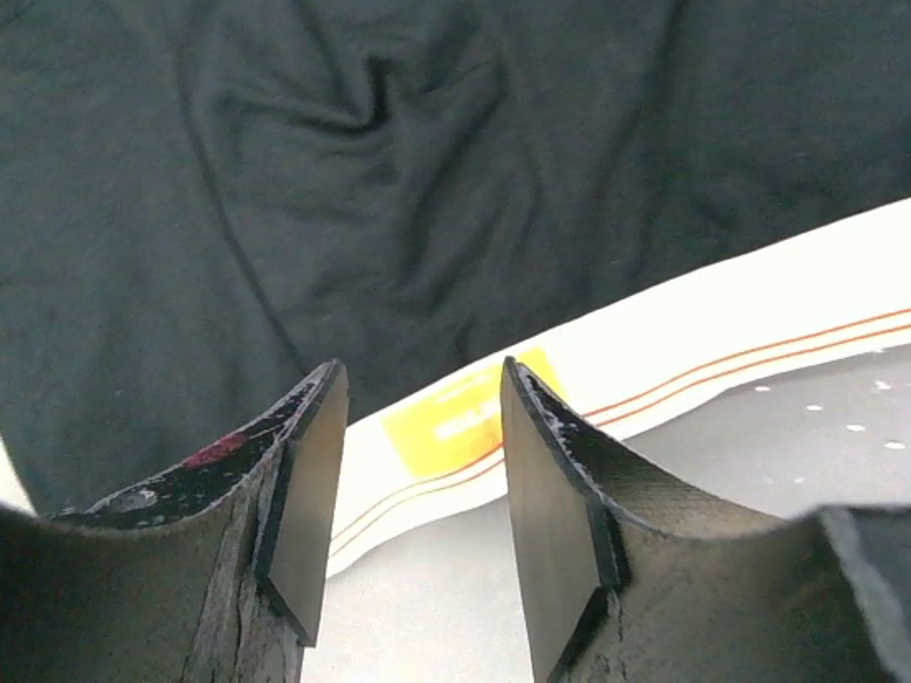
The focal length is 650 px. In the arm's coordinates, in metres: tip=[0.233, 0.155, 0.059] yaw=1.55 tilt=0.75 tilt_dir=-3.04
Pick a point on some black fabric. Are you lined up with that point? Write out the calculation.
Black fabric: at (243, 138)
Going straight down, the gripper lands at: (443, 338)
Offset right in the image ~ -0.061 m
Offset up in the image ~ 0.060 m
Image right, in the arm's axes = (cos(yaw), sin(yaw)) = (cos(1.55), sin(1.55)) = (0.021, 1.000)
Image up, in the arm's axes = (-sin(yaw), cos(yaw)) = (-1.000, 0.021)
Move = offset right * image right + offset up * image up = -0.061 * (0.021, 1.000) + 0.060 * (-1.000, 0.021) = (-0.061, -0.060) m
Goal = tip + move = (0.233, 0.155) + (-0.061, -0.060) = (0.172, 0.095) m
Length of the move = sqrt((-0.061)**2 + (-0.060)**2) = 0.086 m
Lined up (within 0.02 m)? 0.086 >= 0.02, so no
